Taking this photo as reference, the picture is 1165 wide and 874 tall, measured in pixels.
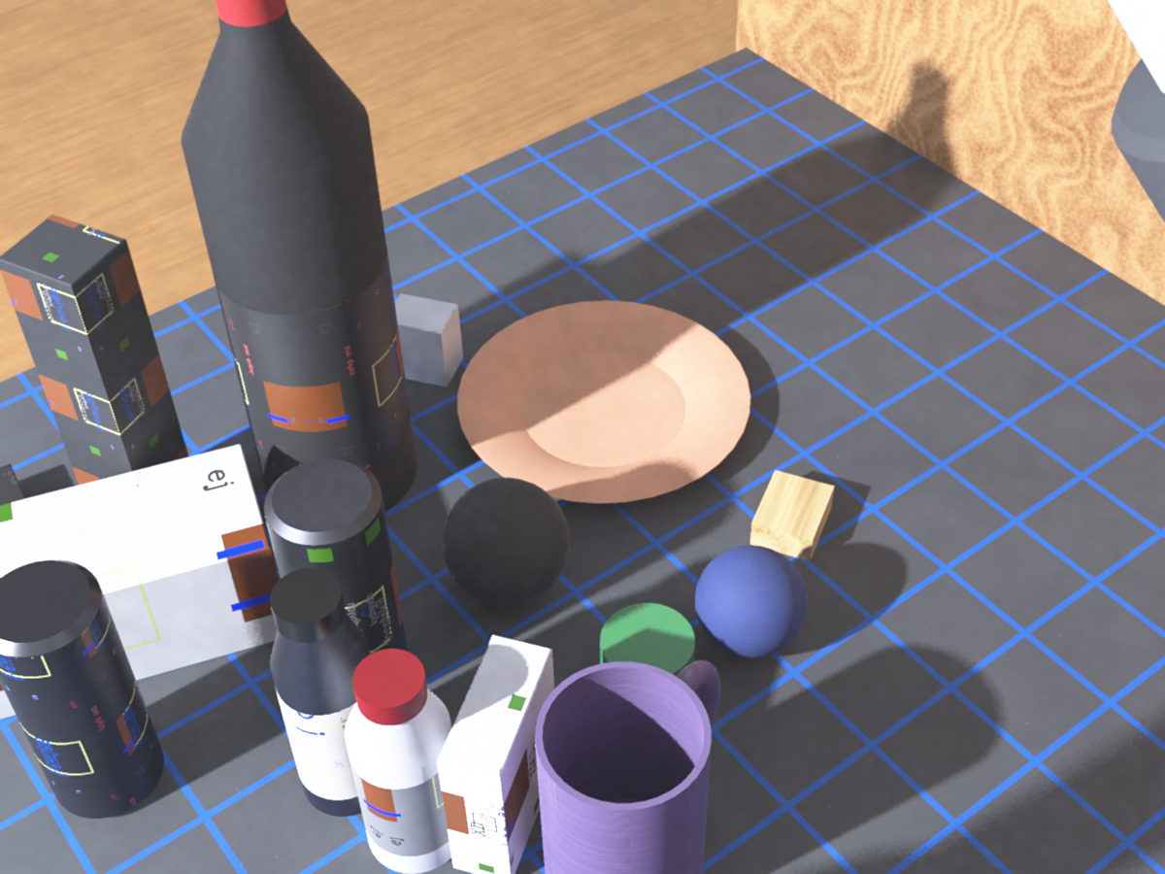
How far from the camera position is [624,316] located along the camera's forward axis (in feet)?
3.173

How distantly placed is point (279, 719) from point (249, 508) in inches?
4.18

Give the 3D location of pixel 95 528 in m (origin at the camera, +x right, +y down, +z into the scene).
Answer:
(-0.242, 0.046, 0.772)

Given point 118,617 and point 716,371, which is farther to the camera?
point 716,371

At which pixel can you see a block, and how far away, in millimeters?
(429, 339), 918 millimeters

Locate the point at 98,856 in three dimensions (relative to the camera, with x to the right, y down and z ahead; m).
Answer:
(-0.225, 0.195, 0.723)

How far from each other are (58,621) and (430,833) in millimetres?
187

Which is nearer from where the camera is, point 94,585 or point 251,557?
point 94,585

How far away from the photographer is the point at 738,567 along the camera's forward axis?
765mm

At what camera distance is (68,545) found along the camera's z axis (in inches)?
30.12

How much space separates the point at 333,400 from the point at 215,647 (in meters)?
0.140

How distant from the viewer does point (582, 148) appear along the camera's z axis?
44.02 inches

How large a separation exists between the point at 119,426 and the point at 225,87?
189mm

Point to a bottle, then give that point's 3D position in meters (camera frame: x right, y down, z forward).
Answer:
[317,683], at (-0.113, 0.105, 0.664)

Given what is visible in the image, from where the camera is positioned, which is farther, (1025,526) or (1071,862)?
(1025,526)

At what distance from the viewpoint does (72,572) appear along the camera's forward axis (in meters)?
0.670

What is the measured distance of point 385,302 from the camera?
31.14 inches

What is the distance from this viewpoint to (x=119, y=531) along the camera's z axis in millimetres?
771

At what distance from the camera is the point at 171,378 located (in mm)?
955
